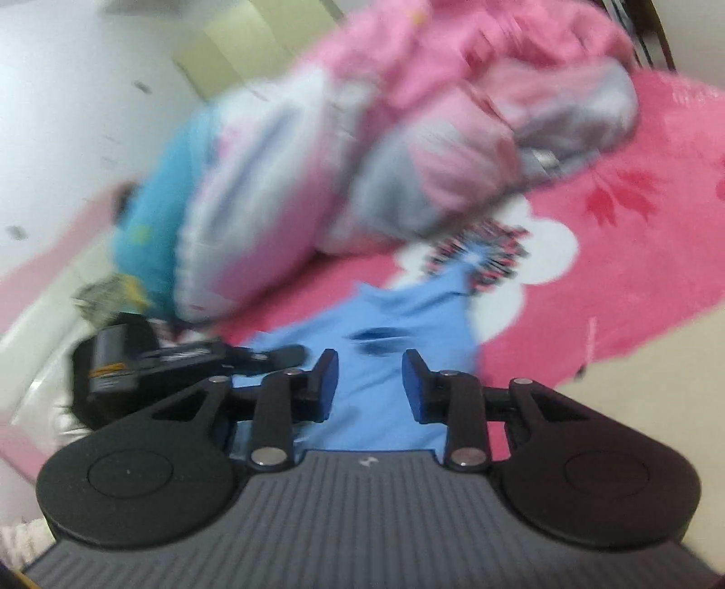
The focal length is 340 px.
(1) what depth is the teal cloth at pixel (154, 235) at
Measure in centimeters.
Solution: 63.9 cm.
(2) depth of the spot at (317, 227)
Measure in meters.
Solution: Estimated at 0.473 m.
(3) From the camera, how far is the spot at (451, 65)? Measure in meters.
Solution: Maybe 0.490 m.
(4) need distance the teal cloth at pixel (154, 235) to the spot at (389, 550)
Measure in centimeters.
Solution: Just about 79.1 cm.
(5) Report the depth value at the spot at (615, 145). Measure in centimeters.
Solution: 34.4 cm or so.
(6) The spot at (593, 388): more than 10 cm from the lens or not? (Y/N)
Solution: Y
